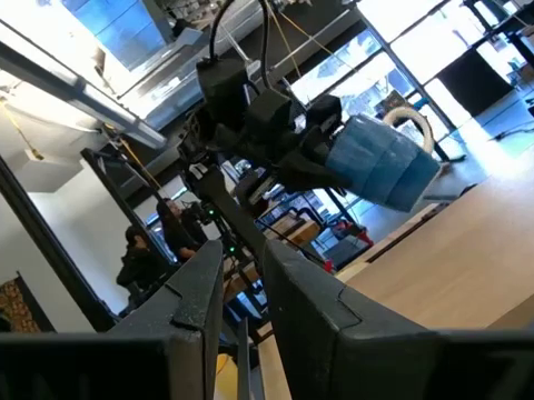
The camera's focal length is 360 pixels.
Question: If the gripper moves 60 centimetres in the direction it points, is it still short of the mug at column 379, row 161, or not? Return a boolean.
Answer: False

Question: Which way is the mug at column 379, row 161 from the fingertips, left or right, and how far (cm)? Digits only. Use signs: + is right.
Answer: 15.5

